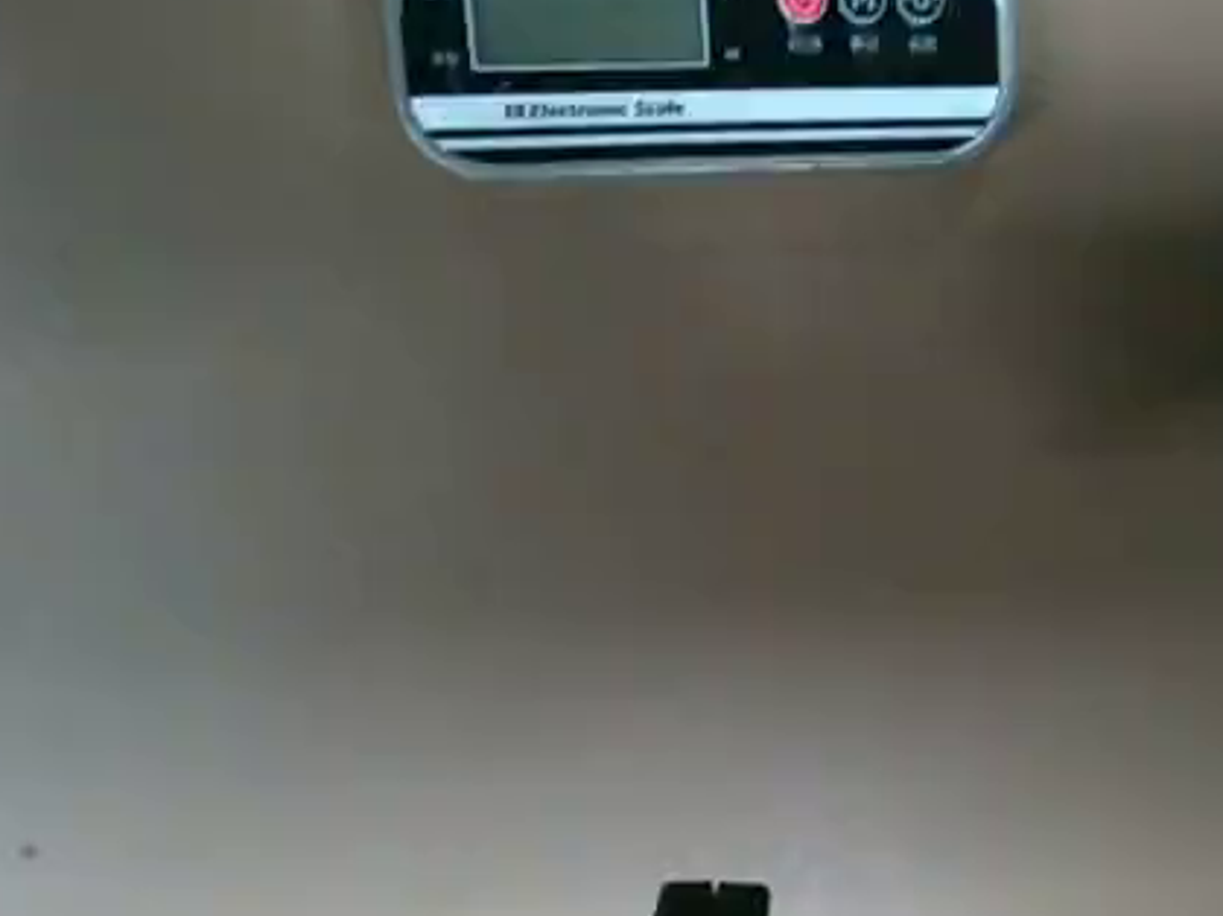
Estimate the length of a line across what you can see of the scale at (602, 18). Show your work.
Real size ≈ 14.7 cm
Opposite edges: (389, 17), (1011, 17)
Size in pixels = 1011 − 389 = 622 px
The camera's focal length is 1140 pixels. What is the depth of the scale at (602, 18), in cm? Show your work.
Depth = focal length × real size / size in pixels = 1140 × 14.7 / 622 = 26.9 cm
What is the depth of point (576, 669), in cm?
30.5
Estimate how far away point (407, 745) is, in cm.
30.0
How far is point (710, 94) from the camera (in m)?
0.268
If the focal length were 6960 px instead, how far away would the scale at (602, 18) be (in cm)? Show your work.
Depth = focal length × real size / size in pixels = 6960 × 14.7 / 622 = 164.5 cm
